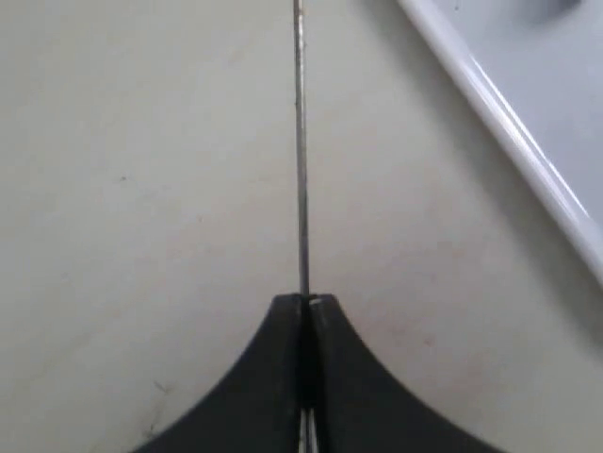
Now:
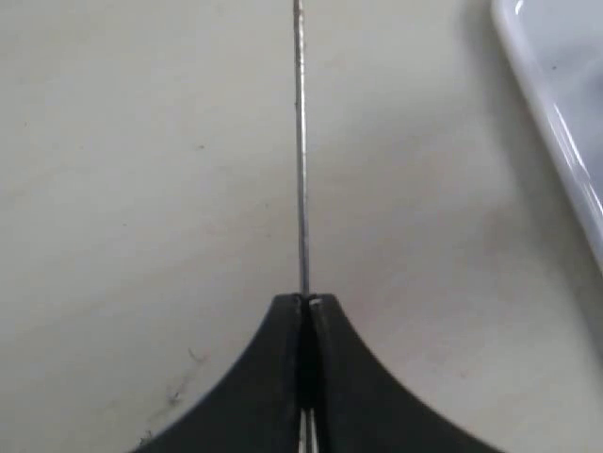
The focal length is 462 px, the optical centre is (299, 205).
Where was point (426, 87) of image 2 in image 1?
[332, 63]
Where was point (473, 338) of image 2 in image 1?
[430, 303]
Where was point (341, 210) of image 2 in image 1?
[274, 208]
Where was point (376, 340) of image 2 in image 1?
hidden
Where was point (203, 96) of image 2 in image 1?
[115, 128]
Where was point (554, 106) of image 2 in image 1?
[464, 50]
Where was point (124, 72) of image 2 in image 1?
[32, 123]
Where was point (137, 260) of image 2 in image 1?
[85, 306]
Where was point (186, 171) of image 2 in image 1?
[113, 206]
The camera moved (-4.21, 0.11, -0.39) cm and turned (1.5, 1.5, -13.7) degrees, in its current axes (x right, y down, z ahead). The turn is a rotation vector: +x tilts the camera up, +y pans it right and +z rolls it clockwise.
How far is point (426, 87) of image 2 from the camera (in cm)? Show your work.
Match in image 1: (332, 63)
Lens distortion: small
Corrected for the turn = (332, 63) rotated by (-1.5, -1.5, 13.7) degrees = (351, 87)
Parallax in x = 351 − 426 = -75 px
Pixels from centre = 351 − 299 = 52 px
Depth = (focal length × move right − pixels from centre × move ahead) / parallax = (462 × (-4.21) − 52 × (-0.39)) / (-75) = (-1945.02 − (-20.28)) / (-75) = -1924.74 / (-75) = 25.7 cm
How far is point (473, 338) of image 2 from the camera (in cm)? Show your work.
Match in image 1: (430, 303)
Lens distortion: small
Corrected for the turn = (430, 303) rotated by (-1.5, -1.5, 13.7) degrees = (390, 342)
Parallax in x = 390 − 473 = -83 px
Pixels from centre = 390 − 299 = 91 px
Depth = (focal length × move right − pixels from centre × move ahead) / parallax = (462 × (-4.21) − 91 × (-0.39)) / (-83) = (-1945.02 − (-35.49)) / (-83) = -1909.53 / (-83) = 23.0 cm
